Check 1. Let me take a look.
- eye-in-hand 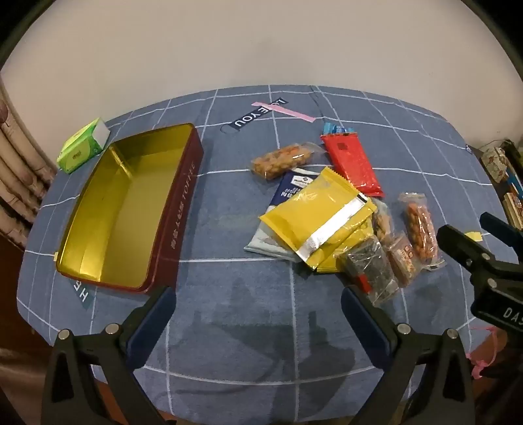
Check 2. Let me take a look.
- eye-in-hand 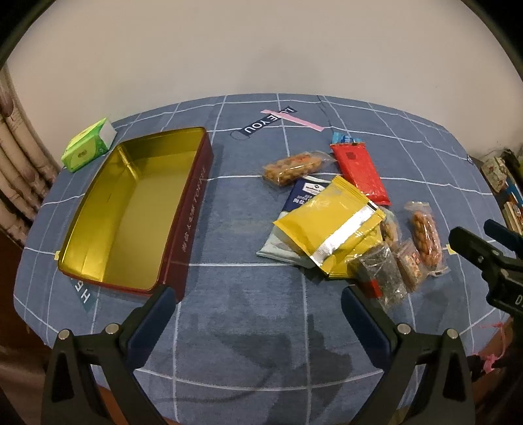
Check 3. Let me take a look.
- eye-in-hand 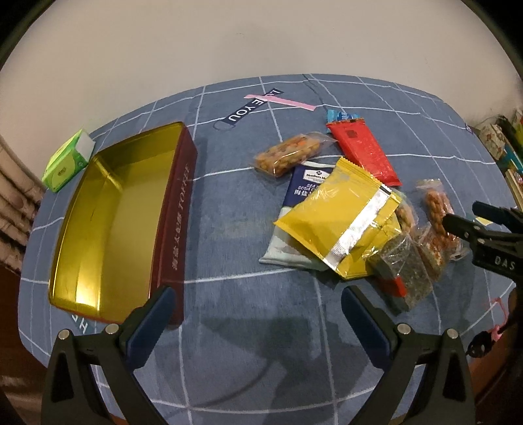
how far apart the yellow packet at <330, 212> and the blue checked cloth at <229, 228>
96 mm
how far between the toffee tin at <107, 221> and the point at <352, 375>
326 mm
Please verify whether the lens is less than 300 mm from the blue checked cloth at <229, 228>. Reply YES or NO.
YES
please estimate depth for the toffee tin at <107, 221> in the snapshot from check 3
218 mm
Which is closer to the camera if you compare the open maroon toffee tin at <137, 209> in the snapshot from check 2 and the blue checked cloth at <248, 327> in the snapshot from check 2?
the blue checked cloth
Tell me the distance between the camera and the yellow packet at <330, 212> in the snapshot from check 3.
151 mm
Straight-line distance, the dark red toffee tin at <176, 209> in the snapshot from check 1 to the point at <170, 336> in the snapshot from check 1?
133 mm
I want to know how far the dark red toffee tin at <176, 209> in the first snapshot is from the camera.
202 mm
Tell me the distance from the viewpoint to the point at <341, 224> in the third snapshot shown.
145 mm
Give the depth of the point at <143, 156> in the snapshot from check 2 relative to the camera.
298 mm
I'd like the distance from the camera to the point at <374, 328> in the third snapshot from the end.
64 mm
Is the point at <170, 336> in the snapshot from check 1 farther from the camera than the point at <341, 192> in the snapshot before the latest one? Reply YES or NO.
NO
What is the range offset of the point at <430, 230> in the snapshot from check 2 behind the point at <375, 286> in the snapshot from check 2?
35 mm
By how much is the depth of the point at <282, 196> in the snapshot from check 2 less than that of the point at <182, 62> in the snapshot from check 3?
64 mm
